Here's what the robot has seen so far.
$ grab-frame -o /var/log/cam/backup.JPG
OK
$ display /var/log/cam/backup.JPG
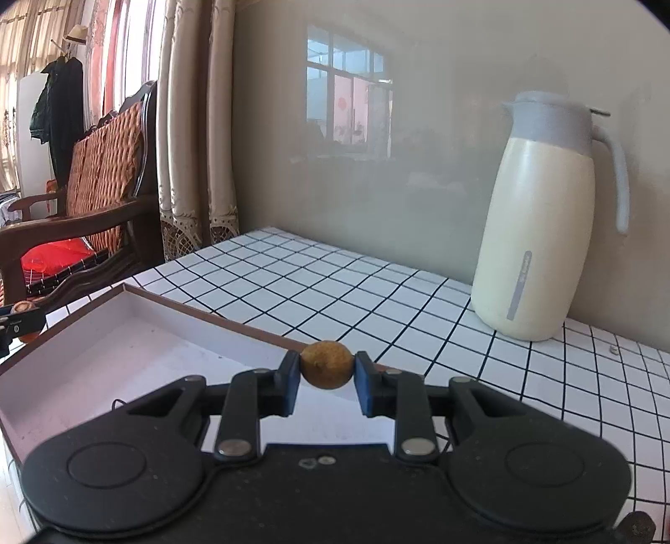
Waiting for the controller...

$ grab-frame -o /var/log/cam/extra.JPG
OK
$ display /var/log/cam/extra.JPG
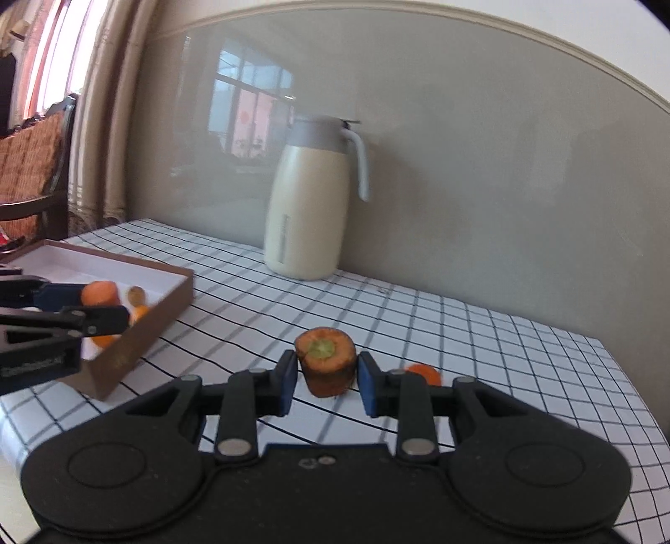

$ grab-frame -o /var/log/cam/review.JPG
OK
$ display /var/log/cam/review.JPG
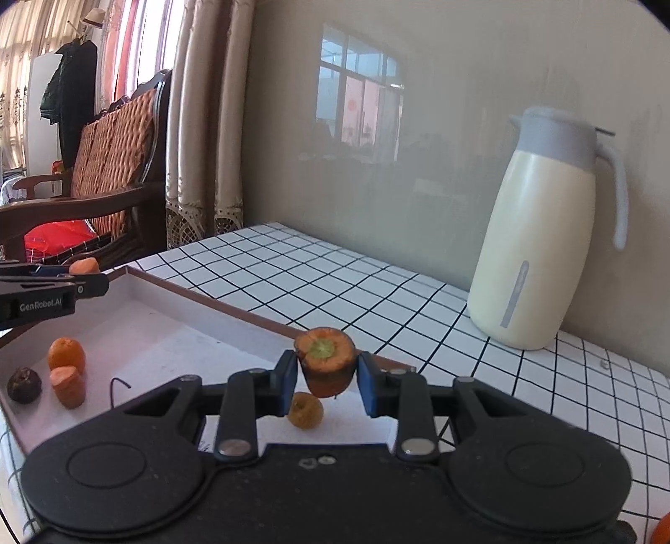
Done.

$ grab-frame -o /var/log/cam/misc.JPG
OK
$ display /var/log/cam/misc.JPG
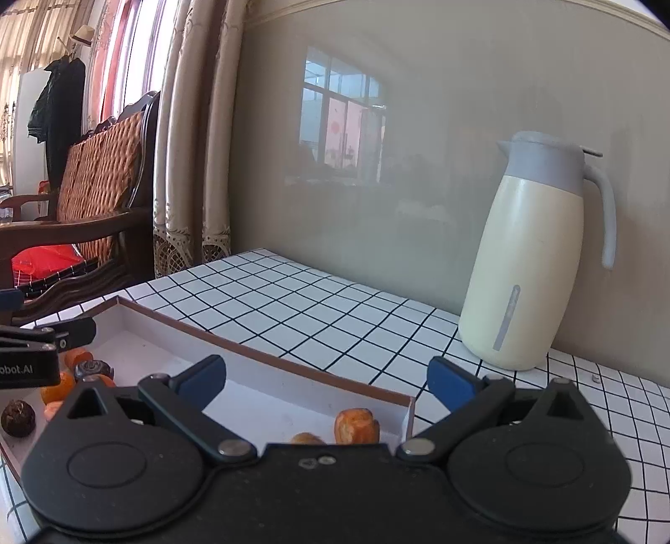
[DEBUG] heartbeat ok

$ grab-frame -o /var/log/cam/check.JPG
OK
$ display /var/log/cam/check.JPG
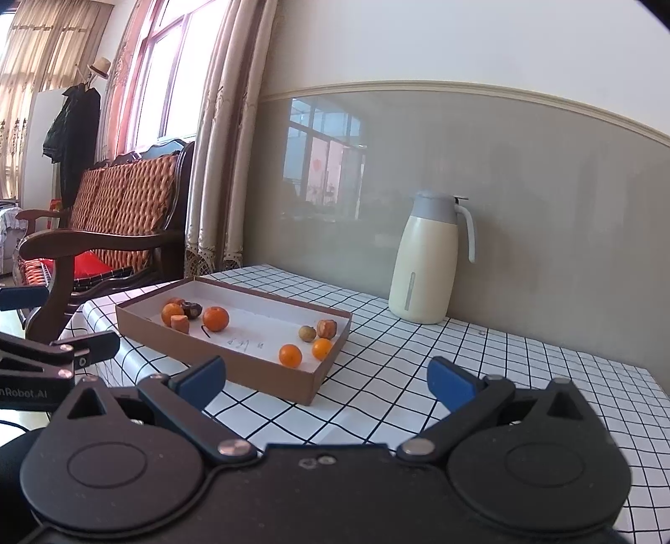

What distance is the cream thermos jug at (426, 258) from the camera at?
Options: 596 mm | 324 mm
596 mm
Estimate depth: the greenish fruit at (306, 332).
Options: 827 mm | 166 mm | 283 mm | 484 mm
484 mm
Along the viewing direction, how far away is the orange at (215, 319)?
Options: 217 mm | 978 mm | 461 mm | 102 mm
461 mm
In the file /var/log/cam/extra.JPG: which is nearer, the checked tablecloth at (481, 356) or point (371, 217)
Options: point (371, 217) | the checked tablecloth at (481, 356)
the checked tablecloth at (481, 356)
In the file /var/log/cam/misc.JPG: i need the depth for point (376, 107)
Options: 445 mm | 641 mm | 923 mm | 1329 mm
445 mm
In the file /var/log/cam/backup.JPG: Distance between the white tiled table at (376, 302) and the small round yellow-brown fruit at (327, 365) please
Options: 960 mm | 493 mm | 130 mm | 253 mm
253 mm
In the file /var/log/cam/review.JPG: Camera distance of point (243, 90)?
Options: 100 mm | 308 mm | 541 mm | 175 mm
541 mm
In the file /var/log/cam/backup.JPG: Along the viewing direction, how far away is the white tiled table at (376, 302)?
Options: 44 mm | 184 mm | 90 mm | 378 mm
378 mm
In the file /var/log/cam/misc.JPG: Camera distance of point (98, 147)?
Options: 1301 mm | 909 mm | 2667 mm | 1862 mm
909 mm
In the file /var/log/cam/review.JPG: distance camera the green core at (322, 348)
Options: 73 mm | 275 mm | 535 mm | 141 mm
141 mm
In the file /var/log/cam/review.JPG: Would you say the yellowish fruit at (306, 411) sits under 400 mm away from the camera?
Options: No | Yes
Yes
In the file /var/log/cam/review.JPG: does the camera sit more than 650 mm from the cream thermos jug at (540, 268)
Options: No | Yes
No
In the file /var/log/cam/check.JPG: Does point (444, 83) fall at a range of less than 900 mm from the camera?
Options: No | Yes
Yes
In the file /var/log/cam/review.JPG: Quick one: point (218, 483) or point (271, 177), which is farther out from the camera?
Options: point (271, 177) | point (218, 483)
point (271, 177)
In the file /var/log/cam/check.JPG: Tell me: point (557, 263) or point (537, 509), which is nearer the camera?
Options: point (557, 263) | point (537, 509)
point (537, 509)
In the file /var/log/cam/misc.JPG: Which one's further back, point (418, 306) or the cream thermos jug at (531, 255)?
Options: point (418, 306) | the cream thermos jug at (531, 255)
point (418, 306)
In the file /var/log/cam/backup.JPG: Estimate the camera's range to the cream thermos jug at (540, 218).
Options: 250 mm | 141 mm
250 mm
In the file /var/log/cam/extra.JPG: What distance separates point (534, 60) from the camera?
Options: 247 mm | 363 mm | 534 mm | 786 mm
363 mm
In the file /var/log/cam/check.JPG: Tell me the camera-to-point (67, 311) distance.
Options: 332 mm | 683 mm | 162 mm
683 mm
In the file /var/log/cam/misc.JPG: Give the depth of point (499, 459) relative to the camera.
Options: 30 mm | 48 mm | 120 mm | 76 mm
48 mm
